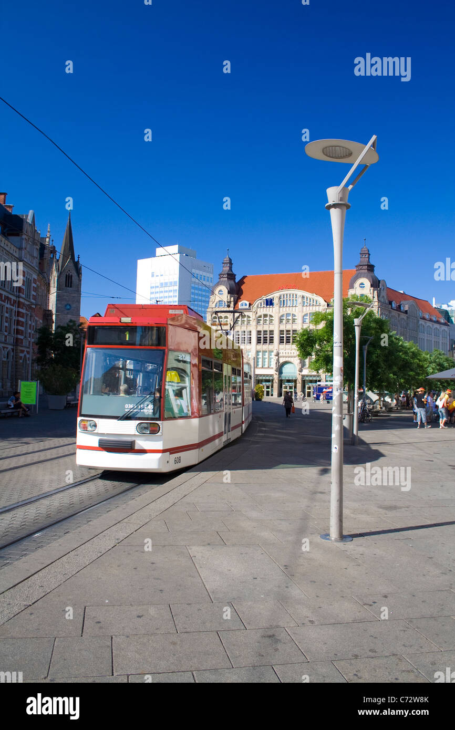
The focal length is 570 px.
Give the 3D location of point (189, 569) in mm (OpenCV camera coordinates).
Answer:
(-352, 1891, 5305)

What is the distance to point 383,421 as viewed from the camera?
3488 centimetres

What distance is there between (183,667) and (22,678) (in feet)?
3.05

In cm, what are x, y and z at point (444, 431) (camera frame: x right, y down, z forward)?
(981, 300, 2592)

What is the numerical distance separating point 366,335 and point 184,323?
26664 mm

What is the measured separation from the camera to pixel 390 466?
1284 cm

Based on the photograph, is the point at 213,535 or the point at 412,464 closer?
the point at 213,535

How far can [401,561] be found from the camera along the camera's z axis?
5715mm

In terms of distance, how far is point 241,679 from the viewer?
334 centimetres

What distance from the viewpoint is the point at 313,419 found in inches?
1361

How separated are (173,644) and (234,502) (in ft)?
15.2

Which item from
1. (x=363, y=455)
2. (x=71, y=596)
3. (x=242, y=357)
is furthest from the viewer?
(x=242, y=357)

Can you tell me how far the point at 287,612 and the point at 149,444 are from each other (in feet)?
19.5

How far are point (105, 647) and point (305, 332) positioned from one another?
33.9m

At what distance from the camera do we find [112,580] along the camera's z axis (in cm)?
495

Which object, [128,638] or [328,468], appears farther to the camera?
[328,468]

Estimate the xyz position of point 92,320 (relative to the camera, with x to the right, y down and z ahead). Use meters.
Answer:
(-2.54, -0.84, 10.78)

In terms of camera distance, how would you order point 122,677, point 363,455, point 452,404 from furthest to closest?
point 452,404 > point 363,455 > point 122,677

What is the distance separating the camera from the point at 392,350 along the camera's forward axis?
131 ft

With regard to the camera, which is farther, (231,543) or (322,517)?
(322,517)

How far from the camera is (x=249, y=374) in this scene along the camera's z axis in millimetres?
26172

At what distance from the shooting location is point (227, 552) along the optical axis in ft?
19.3

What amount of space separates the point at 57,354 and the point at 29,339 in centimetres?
1220
